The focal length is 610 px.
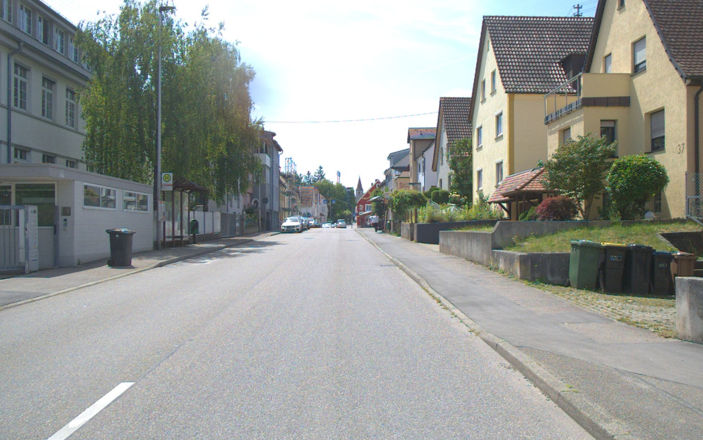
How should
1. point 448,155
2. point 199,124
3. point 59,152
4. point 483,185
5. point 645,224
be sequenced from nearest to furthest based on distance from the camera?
point 645,224 → point 199,124 → point 59,152 → point 483,185 → point 448,155

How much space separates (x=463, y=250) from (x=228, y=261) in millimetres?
7837

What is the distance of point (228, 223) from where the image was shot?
141ft

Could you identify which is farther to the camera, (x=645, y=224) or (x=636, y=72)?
(x=636, y=72)

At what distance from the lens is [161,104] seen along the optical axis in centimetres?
2640

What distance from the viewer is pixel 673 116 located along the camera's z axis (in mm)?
19611

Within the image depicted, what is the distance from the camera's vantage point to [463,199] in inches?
1536

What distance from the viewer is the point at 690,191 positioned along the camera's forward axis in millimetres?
18844

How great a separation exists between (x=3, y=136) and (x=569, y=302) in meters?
23.5

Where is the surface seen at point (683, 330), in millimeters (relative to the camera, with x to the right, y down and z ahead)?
(3866, 1220, 7023)

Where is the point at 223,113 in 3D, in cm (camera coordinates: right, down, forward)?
(-633, -504, 3021)

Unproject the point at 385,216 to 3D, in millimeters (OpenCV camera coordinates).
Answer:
(3102, -310, 56008)

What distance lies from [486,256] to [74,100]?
80.2 feet

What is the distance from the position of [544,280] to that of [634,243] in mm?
2176

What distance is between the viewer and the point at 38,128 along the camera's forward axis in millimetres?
27540

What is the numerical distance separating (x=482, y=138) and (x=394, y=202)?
29.4 ft

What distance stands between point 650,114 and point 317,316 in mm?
17425

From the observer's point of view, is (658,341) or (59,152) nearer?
(658,341)

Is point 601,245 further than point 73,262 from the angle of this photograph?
No

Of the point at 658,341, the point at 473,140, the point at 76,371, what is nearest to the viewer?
the point at 76,371

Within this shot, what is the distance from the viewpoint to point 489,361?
645 cm

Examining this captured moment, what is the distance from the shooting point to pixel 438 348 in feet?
22.9

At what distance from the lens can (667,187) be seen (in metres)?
20.0
